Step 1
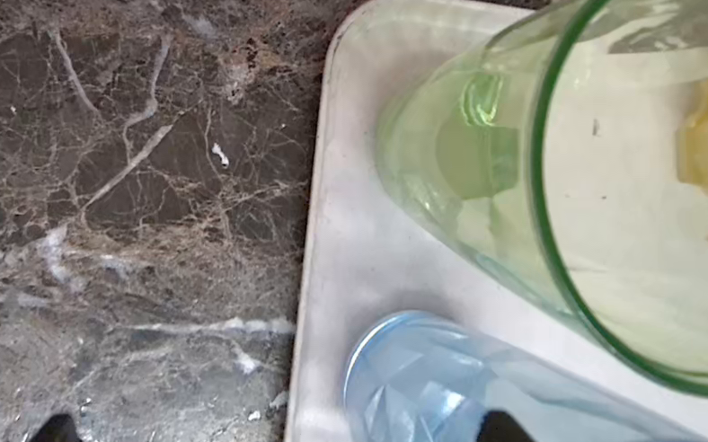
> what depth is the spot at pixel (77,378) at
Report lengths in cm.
Approx. 24.1 centimetres.
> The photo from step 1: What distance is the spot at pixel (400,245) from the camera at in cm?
Approx. 26.5 centimetres.
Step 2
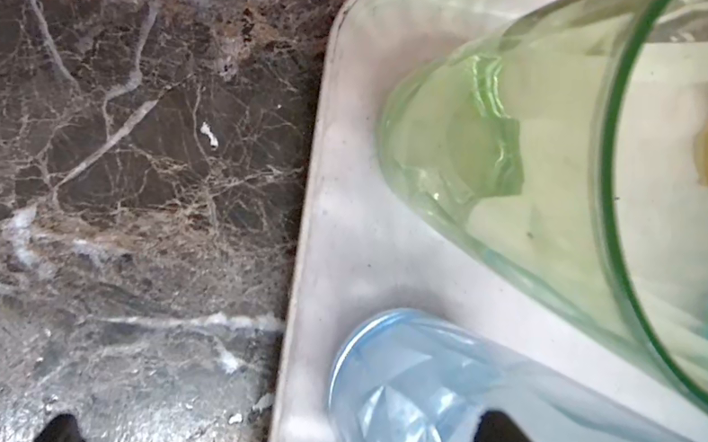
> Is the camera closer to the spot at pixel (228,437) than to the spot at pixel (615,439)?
No.
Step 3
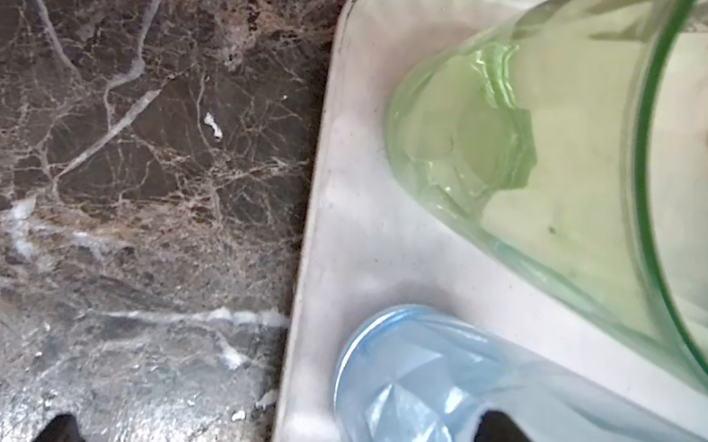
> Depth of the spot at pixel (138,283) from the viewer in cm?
Approx. 21.7 centimetres.
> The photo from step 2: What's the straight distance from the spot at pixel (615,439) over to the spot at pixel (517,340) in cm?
Approx. 13.1 centimetres.
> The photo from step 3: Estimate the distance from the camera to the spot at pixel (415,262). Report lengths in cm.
Approx. 24.2 centimetres.
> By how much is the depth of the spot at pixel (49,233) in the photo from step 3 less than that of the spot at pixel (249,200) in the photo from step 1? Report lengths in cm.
4.4 centimetres.
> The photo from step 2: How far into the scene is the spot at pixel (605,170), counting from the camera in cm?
Approx. 10.0 centimetres.
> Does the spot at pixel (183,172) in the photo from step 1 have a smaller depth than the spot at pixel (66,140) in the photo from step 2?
No.
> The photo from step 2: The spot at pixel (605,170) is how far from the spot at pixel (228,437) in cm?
Approx. 18.4 centimetres.
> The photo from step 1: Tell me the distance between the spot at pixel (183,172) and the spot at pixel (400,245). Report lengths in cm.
Approx. 9.4 centimetres.
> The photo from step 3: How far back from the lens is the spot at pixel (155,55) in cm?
Approx. 20.5 centimetres.
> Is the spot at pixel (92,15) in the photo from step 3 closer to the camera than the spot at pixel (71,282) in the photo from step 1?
Yes.
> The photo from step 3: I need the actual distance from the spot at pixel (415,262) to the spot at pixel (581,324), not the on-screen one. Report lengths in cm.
Approx. 7.4 centimetres.
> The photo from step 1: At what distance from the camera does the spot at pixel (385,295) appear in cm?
Approx. 26.6 centimetres.
